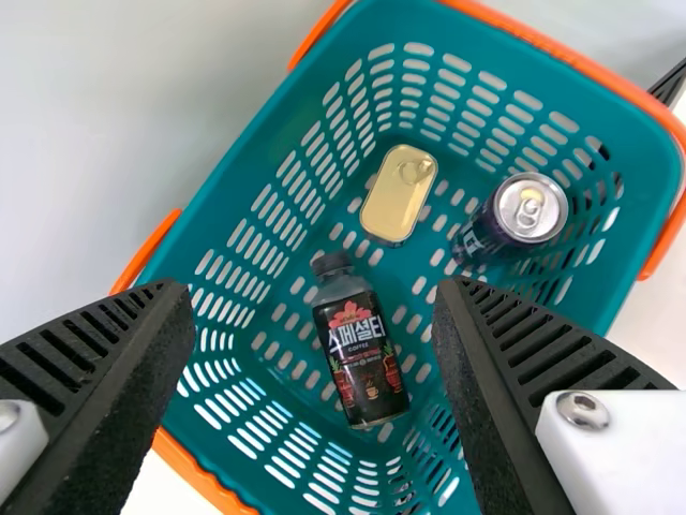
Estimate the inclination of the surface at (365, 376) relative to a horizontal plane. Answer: 3 deg
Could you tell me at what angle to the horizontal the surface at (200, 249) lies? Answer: 83 deg
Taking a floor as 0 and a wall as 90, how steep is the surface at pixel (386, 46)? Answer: 80 deg
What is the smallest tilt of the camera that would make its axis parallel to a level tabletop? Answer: 82 deg
